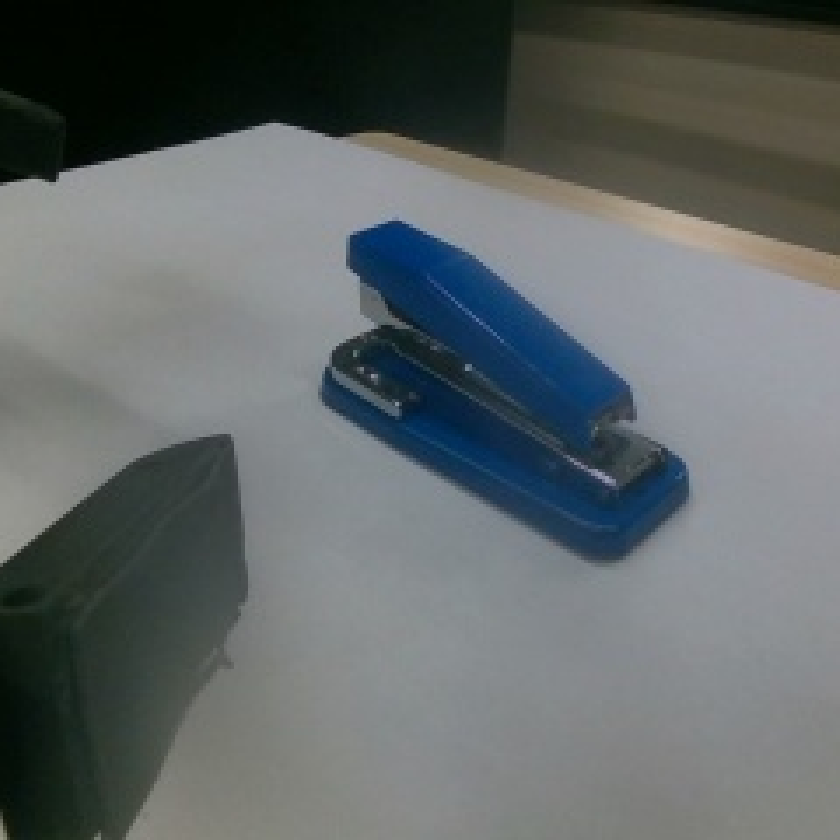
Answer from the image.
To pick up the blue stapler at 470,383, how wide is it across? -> 2.2in
